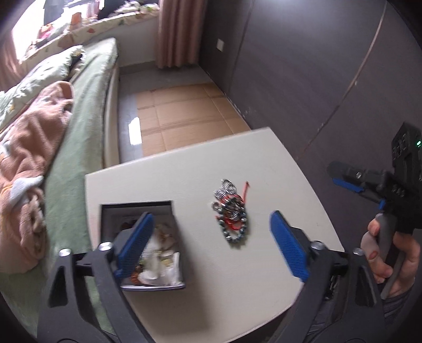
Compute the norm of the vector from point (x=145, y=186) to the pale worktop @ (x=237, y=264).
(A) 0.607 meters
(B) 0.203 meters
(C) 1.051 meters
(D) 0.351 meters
(B) 0.203 meters
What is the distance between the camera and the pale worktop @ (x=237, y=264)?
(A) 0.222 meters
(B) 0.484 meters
(A) 0.222 meters
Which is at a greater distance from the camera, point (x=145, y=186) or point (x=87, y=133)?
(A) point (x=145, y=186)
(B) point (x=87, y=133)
(B) point (x=87, y=133)
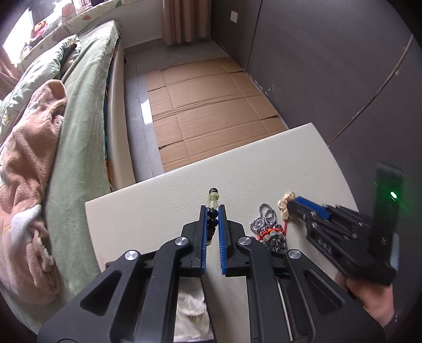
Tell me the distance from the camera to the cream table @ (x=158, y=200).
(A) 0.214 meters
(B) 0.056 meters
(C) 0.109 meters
(A) 0.214 meters
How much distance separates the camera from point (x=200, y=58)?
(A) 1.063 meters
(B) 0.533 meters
(A) 1.063 meters
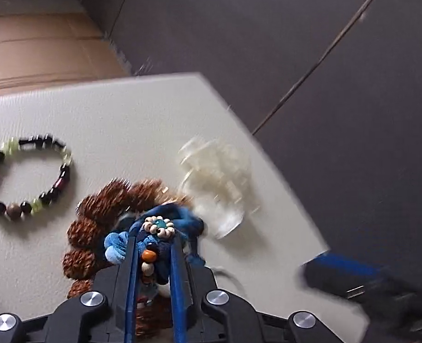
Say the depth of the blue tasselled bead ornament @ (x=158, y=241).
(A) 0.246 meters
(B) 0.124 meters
(B) 0.124 meters
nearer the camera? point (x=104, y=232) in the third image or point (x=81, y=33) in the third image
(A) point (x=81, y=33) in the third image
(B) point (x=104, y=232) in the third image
(B) point (x=104, y=232) in the third image
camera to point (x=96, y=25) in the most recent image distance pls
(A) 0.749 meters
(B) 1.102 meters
(B) 1.102 meters
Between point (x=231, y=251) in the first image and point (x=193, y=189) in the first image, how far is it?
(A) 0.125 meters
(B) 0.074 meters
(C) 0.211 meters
(A) 0.125 meters
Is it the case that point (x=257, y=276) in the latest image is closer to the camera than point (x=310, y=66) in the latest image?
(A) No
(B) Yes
(B) Yes
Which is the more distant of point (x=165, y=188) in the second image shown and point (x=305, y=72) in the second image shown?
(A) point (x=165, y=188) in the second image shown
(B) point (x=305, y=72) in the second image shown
(B) point (x=305, y=72) in the second image shown
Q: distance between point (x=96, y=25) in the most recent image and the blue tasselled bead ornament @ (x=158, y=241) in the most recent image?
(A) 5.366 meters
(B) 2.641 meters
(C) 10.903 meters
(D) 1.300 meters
(D) 1.300 meters
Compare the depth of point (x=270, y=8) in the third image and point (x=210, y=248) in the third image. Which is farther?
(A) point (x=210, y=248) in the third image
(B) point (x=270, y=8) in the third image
(B) point (x=270, y=8) in the third image
